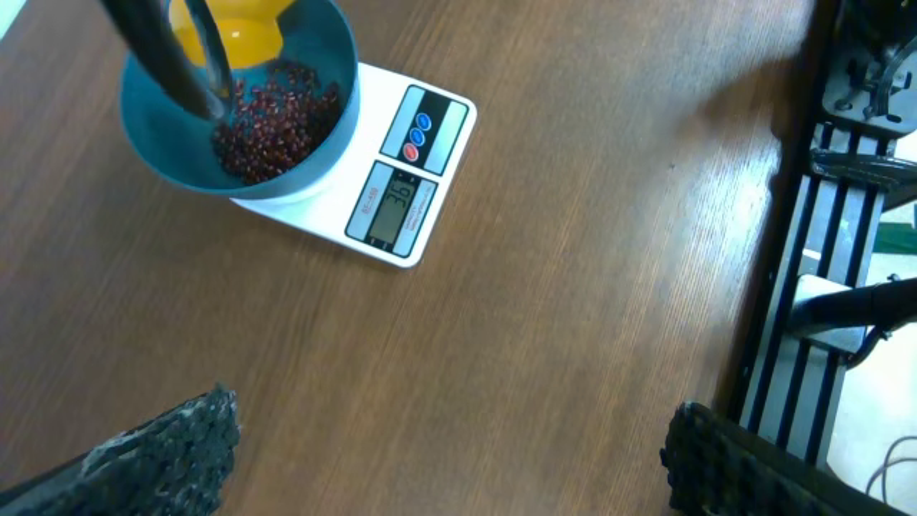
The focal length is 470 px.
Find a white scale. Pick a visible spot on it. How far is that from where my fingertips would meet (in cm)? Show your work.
Where the fingertips would meet: pixel (455, 423), depth ≈ 9.5 cm
White scale: pixel (370, 207), depth ≈ 37.5 cm
Forward = object depth - fingertip depth = 37.5 - 9.5 = 28.0 cm
Right of the fingertips ≈ -7.1 cm
Down from the fingertips ≈ -7.5 cm
Straight-line distance = √(forward² + right² + down²) = √(28.0² + (-7.1)² + (-7.5)²) = 29.8 cm
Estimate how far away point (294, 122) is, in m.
0.372
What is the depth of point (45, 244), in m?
0.411
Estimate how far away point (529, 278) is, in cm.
37.5
